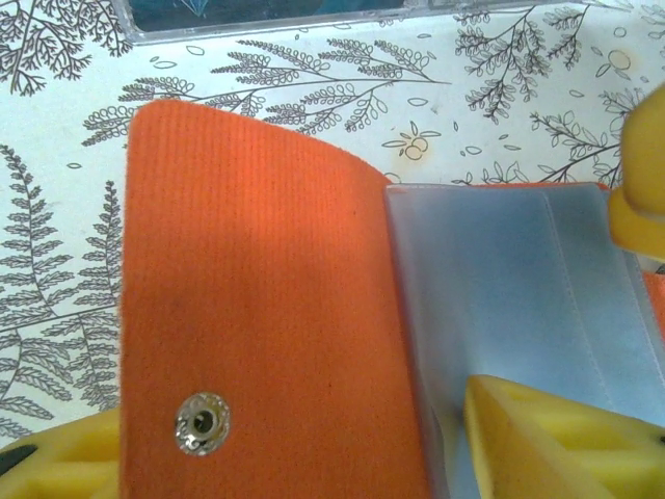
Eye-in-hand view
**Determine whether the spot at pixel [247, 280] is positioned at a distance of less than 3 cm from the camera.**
No.

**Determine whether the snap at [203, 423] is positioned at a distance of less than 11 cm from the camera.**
Yes.

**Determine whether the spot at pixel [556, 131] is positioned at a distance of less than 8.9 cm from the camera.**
No.

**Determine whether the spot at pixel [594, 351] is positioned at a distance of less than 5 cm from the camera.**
No.

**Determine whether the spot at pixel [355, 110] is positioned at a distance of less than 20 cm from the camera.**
Yes.

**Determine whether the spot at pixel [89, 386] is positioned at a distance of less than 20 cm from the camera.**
Yes.

